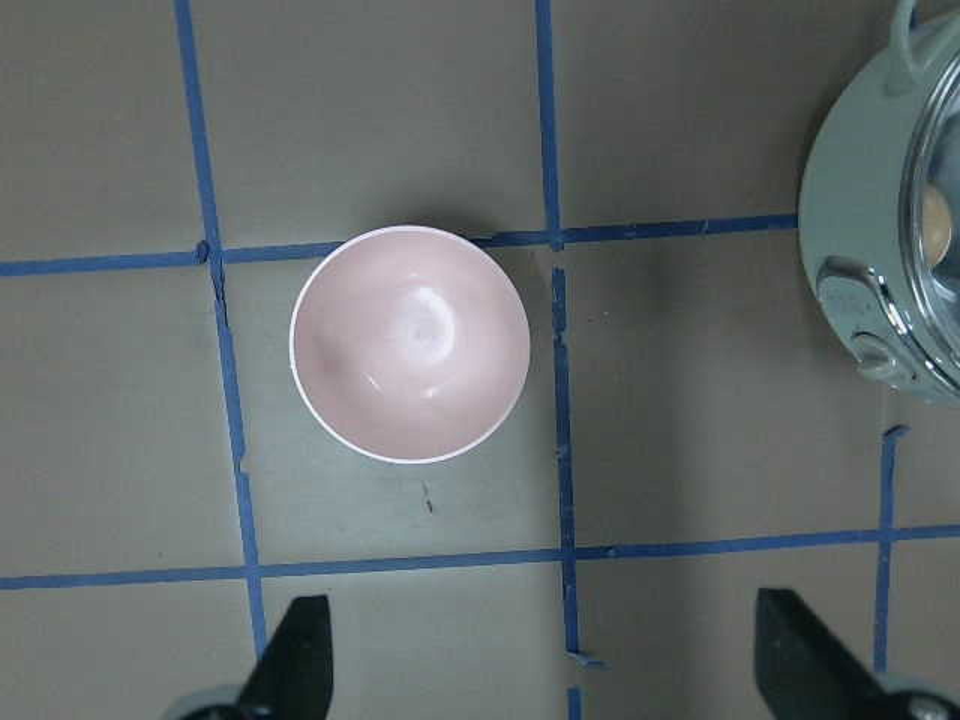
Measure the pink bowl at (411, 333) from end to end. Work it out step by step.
Physical size ~ 14.9 cm
Endpoints: (290, 345), (528, 345)
Size in pixels = 528 - 290 = 238 px
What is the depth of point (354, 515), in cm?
51.7
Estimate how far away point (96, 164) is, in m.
0.474
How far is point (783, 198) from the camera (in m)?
0.479
